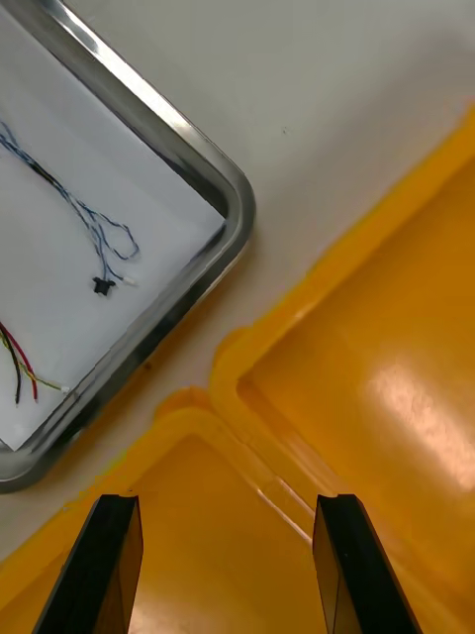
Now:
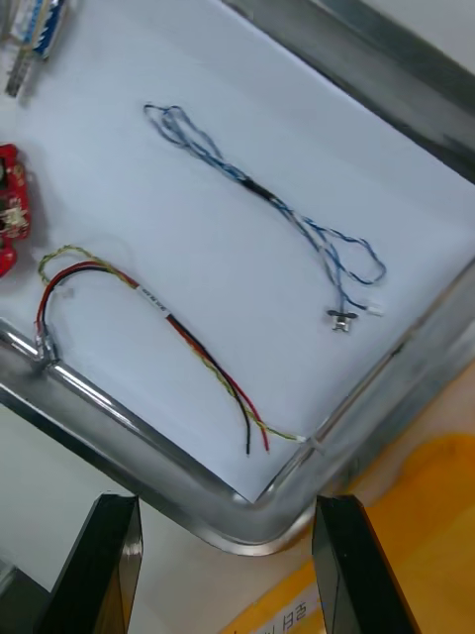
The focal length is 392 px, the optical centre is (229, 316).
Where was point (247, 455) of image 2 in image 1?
[17, 404]
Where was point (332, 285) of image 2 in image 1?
[99, 258]
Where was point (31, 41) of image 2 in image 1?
out of view
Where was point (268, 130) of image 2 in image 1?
[55, 130]
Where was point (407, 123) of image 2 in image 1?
[156, 144]
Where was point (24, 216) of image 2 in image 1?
out of view
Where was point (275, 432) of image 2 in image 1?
[43, 382]
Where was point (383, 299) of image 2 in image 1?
[137, 273]
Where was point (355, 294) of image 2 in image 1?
[115, 267]
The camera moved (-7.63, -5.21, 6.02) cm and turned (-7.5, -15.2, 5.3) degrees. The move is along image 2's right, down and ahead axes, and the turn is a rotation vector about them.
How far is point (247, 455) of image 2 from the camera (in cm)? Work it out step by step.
In image 1: (17, 404)
Lens distortion: small
With the camera's turn undone = (17, 404) rotated by (7.5, 15.2, -5.3) degrees = (145, 358)
Shift in x = 145 - 247 = -102 px
Pixels from centre = 145 - 229 = -84 px
Depth = (focal length * move right - pixels from centre * move ahead) / shift = (392 * (-7.63) - (-84) * 6.02) / (-102) = (-2990.96 - (-505.68)) / (-102) = -2485.28 / (-102) = 24.4 cm
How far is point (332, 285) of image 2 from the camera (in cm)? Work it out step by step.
In image 1: (99, 258)
Lens distortion: small
With the camera's turn undone = (99, 258) rotated by (7.5, 15.2, -5.3) degrees = (199, 216)
Shift in x = 199 - 332 = -133 px
Pixels from centre = 199 - 229 = -30 px
Depth = (focal length * move right - pixels from centre * move ahead) / shift = (392 * (-7.63) - (-30) * 6.02) / (-133) = (-2990.96 - (-180.6)) / (-133) = -2810.36 / (-133) = 21.1 cm
